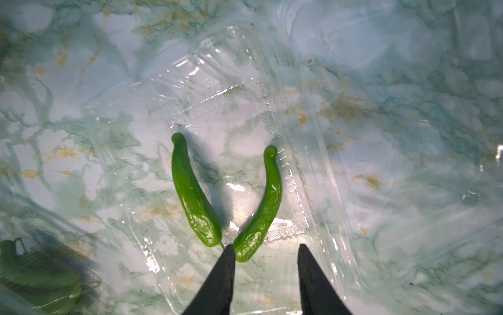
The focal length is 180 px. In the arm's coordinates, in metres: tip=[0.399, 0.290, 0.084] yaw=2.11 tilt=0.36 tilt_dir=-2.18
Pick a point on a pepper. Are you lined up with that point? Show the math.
Pepper: at (264, 202)
Going straight down, the gripper lands at: (271, 206)
Gap right in the image ~ -0.005 m
Gap up in the image ~ 0.003 m
Image right, in the arm's axes = (cos(yaw), sin(yaw)) = (cos(2.11), sin(2.11)) = (-0.513, 0.858)
Image up, in the arm's axes = (-sin(yaw), cos(yaw)) = (-0.858, -0.513)
Move = gap right * image right + gap up * image up = -0.005 * (-0.513, 0.858) + 0.003 * (-0.858, -0.513) = (0.000, -0.006) m
Target = tip + move = (0.399, 0.290) + (0.000, -0.006) = (0.399, 0.284) m
Distance to move = sqrt(0.000**2 + (-0.006)**2) = 0.006 m
Lined up (within 0.02 m)? 0.006 < 0.02, so yes
